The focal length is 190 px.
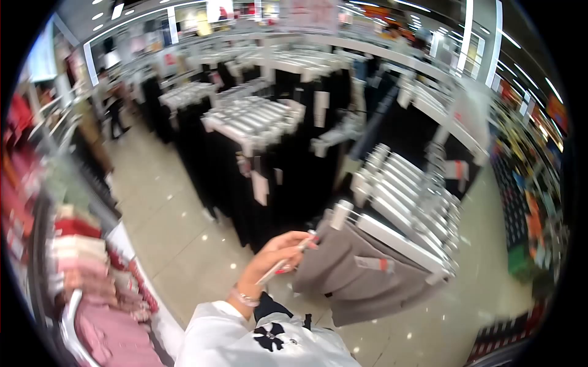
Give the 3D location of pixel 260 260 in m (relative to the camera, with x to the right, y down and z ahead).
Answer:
(-0.048, 0.138, 0.310)

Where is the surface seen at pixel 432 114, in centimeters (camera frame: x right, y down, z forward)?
(35.5, -16.6, 33.6)

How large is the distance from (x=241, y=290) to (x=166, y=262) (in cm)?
142.4

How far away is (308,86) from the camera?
52.8 cm

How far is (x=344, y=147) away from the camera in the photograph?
0.963 m

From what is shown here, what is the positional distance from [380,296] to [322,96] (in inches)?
25.27

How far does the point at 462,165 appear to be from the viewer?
0.303 metres

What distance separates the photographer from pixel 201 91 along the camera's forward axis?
75.8 cm

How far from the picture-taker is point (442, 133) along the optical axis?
31.8 centimetres

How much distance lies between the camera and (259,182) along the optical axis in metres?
0.530

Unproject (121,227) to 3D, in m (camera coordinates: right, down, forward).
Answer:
(-1.616, 0.438, 1.245)

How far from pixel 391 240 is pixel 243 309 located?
0.314m

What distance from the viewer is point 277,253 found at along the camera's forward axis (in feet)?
0.987

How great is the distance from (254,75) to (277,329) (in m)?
0.825

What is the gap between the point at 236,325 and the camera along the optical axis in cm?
22.3

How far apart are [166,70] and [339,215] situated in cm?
222.2

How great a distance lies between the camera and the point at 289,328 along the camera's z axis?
27.1cm
